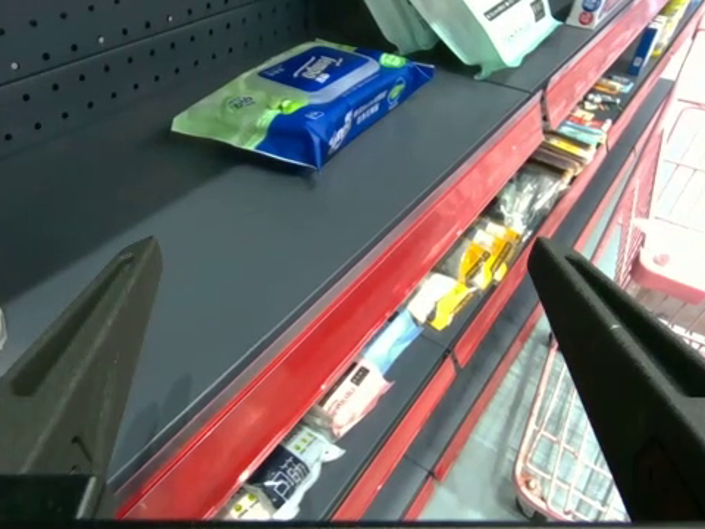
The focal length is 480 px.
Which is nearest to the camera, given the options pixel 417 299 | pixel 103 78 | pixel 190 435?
pixel 190 435

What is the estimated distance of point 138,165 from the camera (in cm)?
36.0

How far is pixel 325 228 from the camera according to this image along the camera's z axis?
0.31m

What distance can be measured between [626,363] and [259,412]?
18.2cm

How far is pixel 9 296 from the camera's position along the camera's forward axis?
0.26 metres

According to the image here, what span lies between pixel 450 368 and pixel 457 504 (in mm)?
507

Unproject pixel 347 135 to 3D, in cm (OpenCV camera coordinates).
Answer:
(-0.4, -10.2, 37.9)

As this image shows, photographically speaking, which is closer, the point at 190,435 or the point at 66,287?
the point at 190,435

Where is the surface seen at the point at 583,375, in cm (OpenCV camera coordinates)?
(5.0, 2.4, 10.6)

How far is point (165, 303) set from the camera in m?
0.26

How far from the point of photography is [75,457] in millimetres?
78

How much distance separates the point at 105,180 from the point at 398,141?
0.765 feet

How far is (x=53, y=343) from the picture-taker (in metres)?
0.09

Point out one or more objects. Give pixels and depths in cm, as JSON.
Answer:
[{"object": "blue-green wipes pack", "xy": [306, 94], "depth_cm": 35.8}]

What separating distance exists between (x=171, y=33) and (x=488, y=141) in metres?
0.30

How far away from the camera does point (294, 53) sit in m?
0.41

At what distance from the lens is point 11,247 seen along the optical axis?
28.7 cm

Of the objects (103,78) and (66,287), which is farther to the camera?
(103,78)
